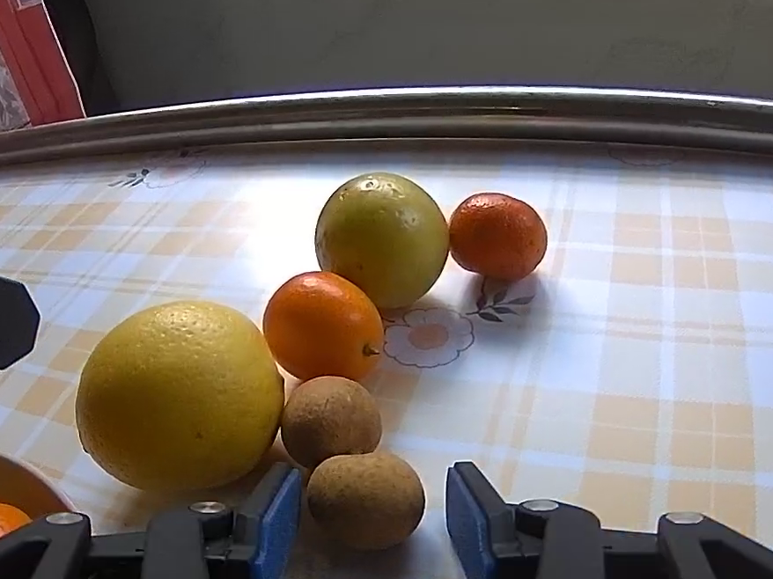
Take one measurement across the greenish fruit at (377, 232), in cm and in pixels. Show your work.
True size ≈ 4.6 cm
Edge pixels: (328, 198), (439, 275)
Size in the image = √((439 - 328)² + (275 - 198)²) = 135 px
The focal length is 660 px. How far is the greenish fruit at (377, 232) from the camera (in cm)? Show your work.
Depth = focal length · true size / size in the image = 660 · 4.6 / 135 = 22.5 cm
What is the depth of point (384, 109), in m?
0.341
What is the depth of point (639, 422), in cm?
17.7
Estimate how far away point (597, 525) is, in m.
0.090
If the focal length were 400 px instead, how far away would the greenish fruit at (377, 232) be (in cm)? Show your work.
Depth = focal length · true size / size in the image = 400 · 4.6 / 135 = 13.6 cm
